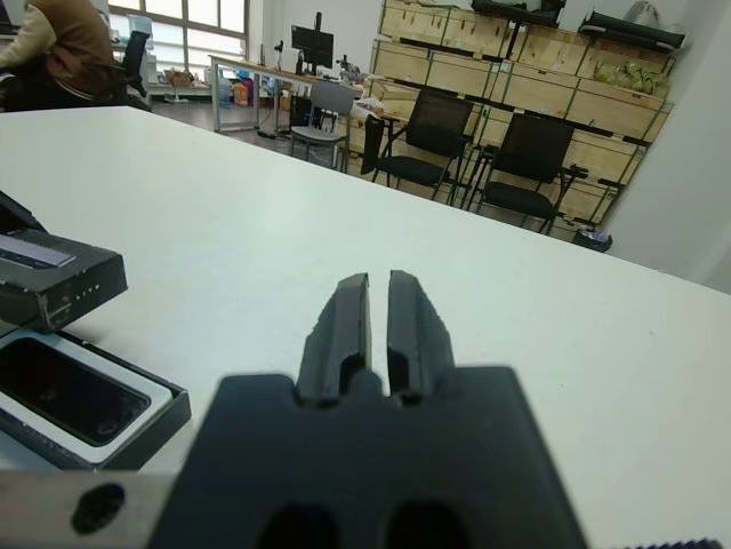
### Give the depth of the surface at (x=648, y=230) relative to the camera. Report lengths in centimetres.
239 cm

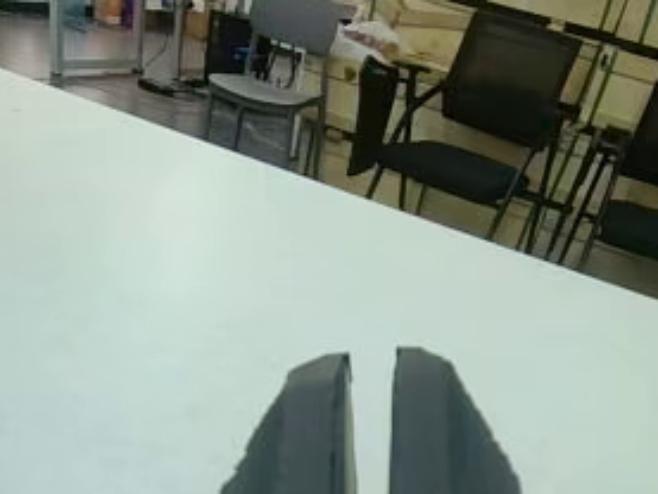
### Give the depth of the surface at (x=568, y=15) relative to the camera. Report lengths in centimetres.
299 cm

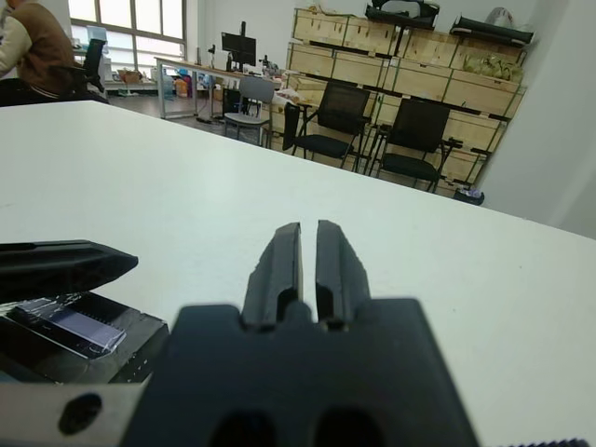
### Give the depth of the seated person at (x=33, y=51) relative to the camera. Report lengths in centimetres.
166 cm

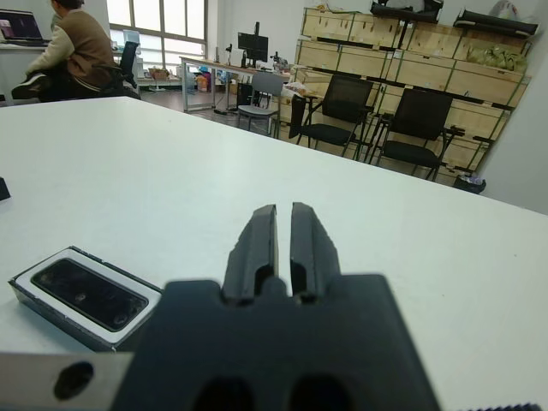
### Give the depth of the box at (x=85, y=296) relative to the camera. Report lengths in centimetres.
17 cm

